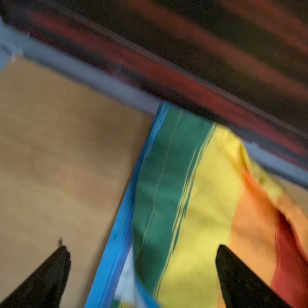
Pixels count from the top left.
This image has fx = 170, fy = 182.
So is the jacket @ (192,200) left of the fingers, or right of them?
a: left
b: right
b: right
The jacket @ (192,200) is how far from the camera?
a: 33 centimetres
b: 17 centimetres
b: 17 centimetres
